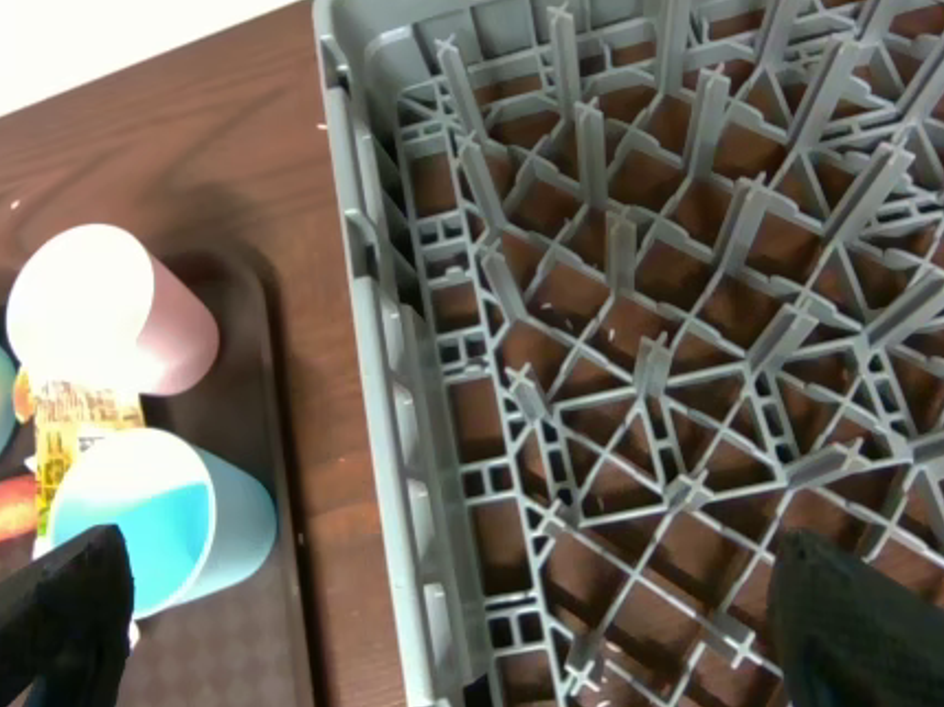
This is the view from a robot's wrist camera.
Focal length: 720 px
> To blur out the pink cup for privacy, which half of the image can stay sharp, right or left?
right
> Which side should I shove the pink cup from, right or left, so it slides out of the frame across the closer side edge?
right
